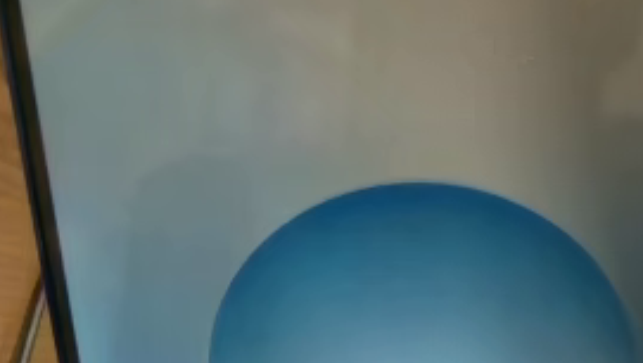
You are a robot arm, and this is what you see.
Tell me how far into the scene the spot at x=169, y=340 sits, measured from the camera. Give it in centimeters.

8.0

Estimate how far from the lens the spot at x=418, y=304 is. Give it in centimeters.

7.5

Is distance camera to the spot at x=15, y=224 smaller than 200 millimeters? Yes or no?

No.

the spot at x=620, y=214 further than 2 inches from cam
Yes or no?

Yes.

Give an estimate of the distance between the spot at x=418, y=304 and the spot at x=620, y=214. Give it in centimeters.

2.1

